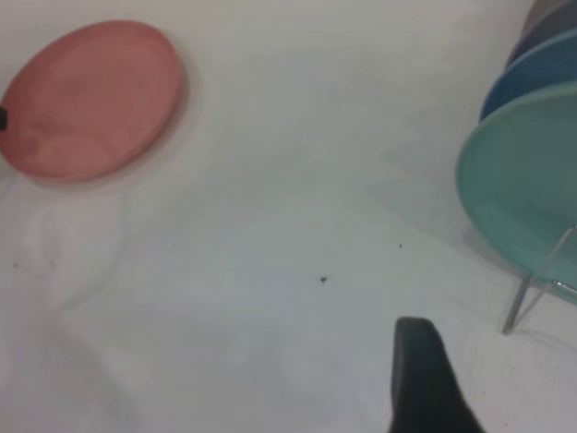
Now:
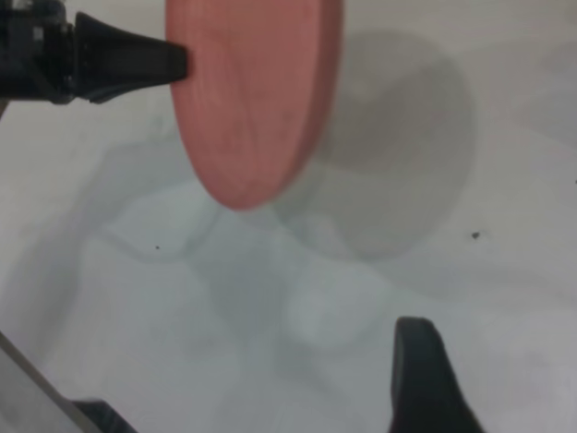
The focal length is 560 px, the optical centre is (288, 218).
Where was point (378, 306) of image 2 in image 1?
[236, 330]
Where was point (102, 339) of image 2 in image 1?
out of view
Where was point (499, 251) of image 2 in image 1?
[338, 292]
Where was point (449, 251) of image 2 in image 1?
[299, 289]
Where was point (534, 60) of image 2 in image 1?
[376, 148]
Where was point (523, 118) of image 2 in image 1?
[364, 191]
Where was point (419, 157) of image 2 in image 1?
[282, 209]
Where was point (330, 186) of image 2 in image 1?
[202, 223]
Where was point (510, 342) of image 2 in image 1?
[340, 365]
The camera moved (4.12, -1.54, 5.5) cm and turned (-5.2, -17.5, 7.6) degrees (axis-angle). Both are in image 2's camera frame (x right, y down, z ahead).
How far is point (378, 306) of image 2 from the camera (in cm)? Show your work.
In image 1: (236, 330)
Lens distortion: small
Without the rotation = (236, 330) rotated by (5.2, 17.5, -7.6) degrees = (420, 274)
Shift in x = 420 - 378 = 42 px
Pixels from centre = 420 - 288 = 132 px
Depth = (focal length × move right - pixels from centre × move ahead) / shift = (560 × 4.12 - 132 × 5.5) / 42 = (2307.2 - 726) / 42 = 1581.2 / 42 = 37.6 cm
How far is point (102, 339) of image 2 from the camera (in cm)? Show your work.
In image 1: out of view, so can't triangulate
Estimated depth ≈ 51.8 cm
